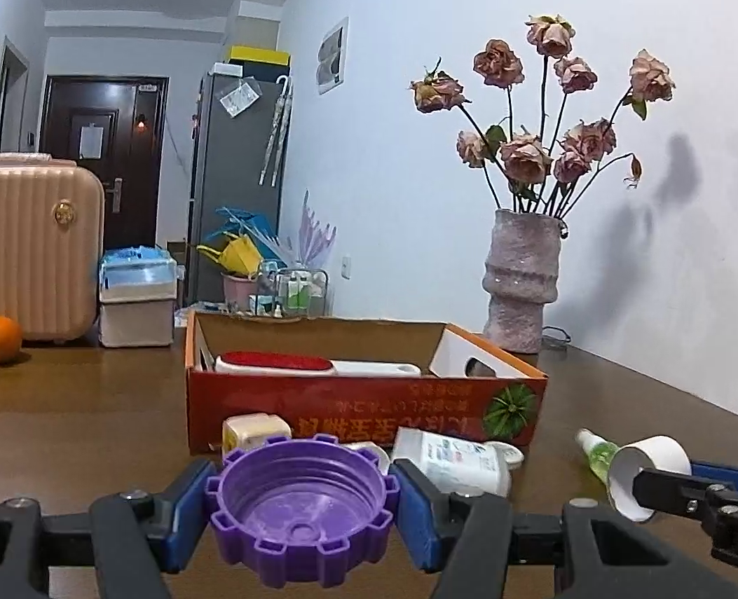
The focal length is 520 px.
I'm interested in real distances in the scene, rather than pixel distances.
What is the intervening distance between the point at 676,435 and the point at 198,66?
4.943 metres

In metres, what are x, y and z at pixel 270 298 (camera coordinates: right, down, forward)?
(-0.454, -0.005, 2.409)

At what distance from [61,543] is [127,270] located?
0.594 m

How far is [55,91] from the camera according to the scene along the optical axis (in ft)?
12.891

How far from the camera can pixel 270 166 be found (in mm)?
3207

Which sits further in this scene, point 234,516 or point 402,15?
point 402,15

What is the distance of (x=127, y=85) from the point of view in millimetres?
4211

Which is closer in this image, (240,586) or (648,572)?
(648,572)

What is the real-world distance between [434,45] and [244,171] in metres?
1.873

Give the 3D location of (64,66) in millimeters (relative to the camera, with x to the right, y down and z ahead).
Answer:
(-2713, -2239, 3892)

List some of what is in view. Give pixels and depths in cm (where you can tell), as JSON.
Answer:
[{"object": "purple notched cap", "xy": [298, 519], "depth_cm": 12.8}, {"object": "red-topped white brush", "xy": [277, 363]}, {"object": "red cardboard box", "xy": [363, 401], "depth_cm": 41.5}, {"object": "brown table", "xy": [25, 436], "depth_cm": 35.4}, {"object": "white bottle", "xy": [450, 460], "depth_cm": 33.8}]

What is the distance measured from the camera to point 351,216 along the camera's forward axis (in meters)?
2.206

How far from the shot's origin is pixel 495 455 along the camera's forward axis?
356 millimetres

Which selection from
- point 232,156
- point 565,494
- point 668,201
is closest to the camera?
point 565,494

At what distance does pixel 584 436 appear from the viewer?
1.532ft

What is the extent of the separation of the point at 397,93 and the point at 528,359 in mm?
1313

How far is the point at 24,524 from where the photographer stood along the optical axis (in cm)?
7.2

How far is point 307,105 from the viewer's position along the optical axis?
282.8 centimetres
